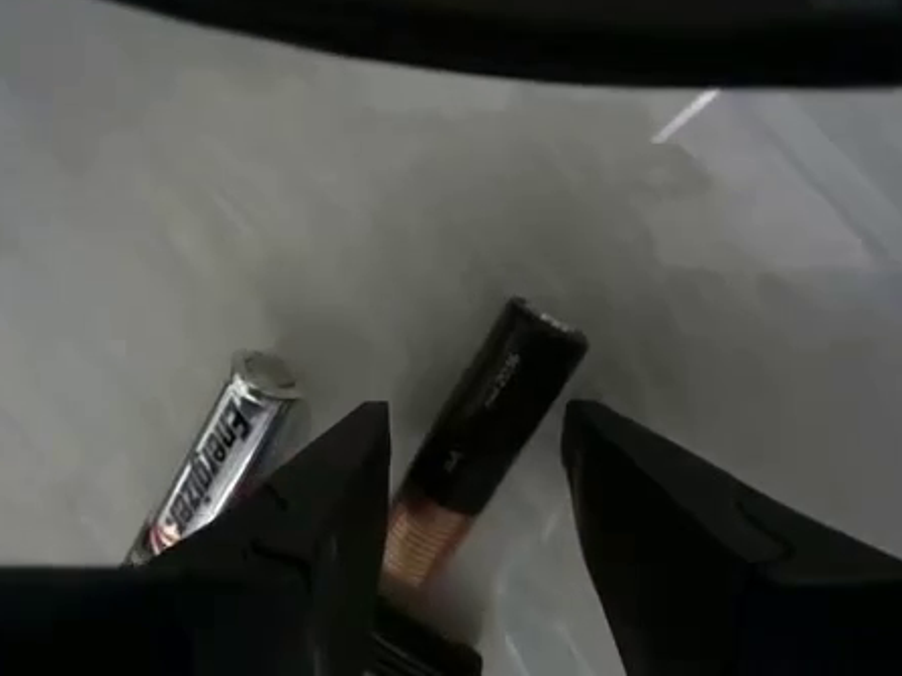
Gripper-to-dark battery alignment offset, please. Approximately 0.1 cm right and 1.2 cm up.
